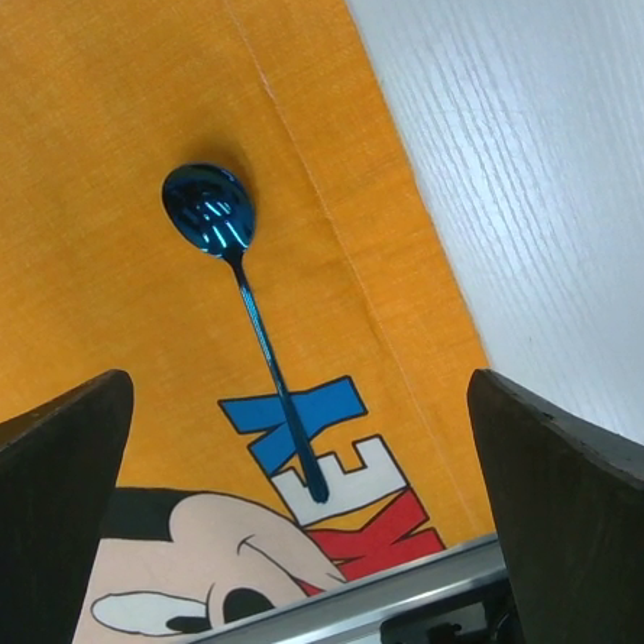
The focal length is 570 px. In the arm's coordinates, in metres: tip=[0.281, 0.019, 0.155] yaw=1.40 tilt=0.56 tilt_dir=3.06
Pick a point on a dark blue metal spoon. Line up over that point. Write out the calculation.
Dark blue metal spoon: at (207, 203)
Going straight down, the gripper lands at: (318, 254)
Gap right in the image ≈ -0.048 m
Gap up in the image ≈ 0.028 m
Image right, in the arm's axes = (cos(yaw), sin(yaw)) = (cos(1.40), sin(1.40)) = (0.170, 0.985)
Image up, in the arm's axes = (-sin(yaw), cos(yaw)) = (-0.985, 0.170)
Move = gap right * image right + gap up * image up = -0.048 * (0.170, 0.985) + 0.028 * (-0.985, 0.170) = (-0.036, -0.043) m
Goal = tip + move = (0.281, 0.019) + (-0.036, -0.043) = (0.245, -0.024) m
Length of the move = sqrt((-0.036)^2 + (-0.043)^2) = 0.056 m
Already lined up (within 0.02 m)? 0.056 >= 0.02, so no
